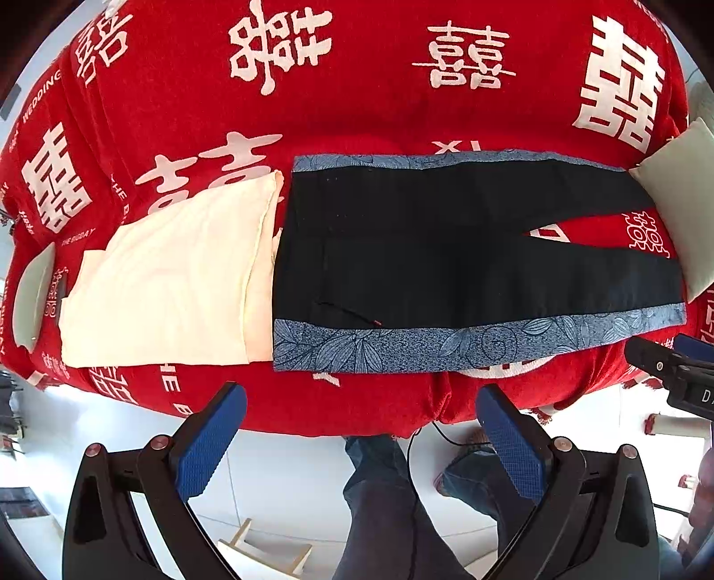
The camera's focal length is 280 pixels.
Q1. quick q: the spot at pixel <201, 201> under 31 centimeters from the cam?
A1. no

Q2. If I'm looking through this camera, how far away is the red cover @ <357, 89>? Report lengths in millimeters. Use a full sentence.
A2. The camera is separated from the red cover @ <357, 89> by 381 millimeters.

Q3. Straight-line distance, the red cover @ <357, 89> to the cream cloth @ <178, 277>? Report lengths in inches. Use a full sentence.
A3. Between the red cover @ <357, 89> and the cream cloth @ <178, 277>, the distance is 17.7 inches.

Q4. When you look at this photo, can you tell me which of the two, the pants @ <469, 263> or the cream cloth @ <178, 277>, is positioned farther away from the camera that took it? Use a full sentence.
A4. Between the pants @ <469, 263> and the cream cloth @ <178, 277>, the one lying at greater depth is the cream cloth.

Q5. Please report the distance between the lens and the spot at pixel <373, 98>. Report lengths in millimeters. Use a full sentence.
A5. The camera is separated from the spot at pixel <373, 98> by 396 millimeters.

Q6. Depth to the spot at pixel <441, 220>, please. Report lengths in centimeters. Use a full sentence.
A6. The spot at pixel <441, 220> has a depth from the camera of 37.1 centimeters.

